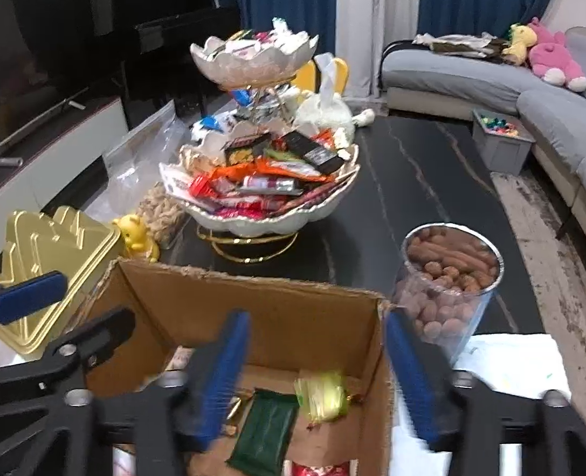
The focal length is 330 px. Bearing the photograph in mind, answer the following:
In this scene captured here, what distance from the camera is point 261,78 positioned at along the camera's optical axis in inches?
16.72

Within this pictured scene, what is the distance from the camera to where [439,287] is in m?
0.243

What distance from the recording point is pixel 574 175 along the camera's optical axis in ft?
2.853

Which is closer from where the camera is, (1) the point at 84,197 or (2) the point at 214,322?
(2) the point at 214,322

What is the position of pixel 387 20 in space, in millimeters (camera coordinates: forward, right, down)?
(1942, 656, -1564)

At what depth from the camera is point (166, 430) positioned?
0.061m

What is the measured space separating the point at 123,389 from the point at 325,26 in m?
2.417

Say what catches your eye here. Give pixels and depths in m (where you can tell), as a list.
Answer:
- gold tin (54,270)
- dark green packet (264,434): 0.269 m
- red packet (321,475): 0.233 m
- two-tier white shell stand (259,173): 0.421 m
- open cardboard box (259,302): 0.260 m
- blurred yellow-green packet (321,397): 0.301 m

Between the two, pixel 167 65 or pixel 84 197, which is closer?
pixel 84 197

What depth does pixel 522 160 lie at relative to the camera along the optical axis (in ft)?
4.197

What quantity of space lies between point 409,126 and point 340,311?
739 millimetres

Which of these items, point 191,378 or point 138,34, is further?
point 138,34

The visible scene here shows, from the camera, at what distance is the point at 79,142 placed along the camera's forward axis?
3.972 feet

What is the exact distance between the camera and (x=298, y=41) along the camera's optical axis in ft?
1.367

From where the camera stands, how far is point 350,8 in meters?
1.881

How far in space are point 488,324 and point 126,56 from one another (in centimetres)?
173.4

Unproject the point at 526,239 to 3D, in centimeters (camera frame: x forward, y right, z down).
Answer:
(102.2, 87.1, 1.5)

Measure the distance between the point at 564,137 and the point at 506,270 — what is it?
0.941 meters
